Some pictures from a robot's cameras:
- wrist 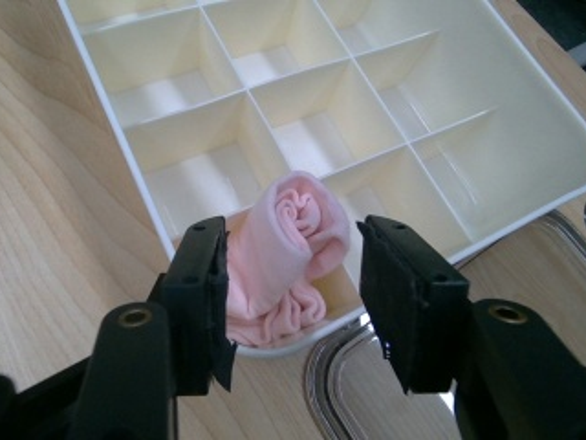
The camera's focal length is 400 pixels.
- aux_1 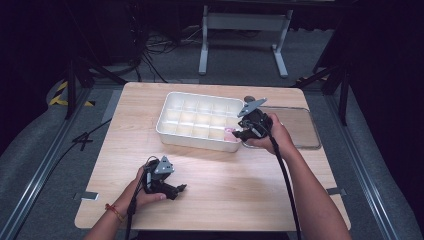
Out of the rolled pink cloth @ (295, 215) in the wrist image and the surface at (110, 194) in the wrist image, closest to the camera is the rolled pink cloth @ (295, 215) in the wrist image.
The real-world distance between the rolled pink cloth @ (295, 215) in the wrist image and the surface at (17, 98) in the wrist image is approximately 0.182 m.
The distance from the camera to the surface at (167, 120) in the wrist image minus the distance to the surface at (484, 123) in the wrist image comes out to -0.052 m.
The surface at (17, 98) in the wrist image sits 0.218 m from the camera.
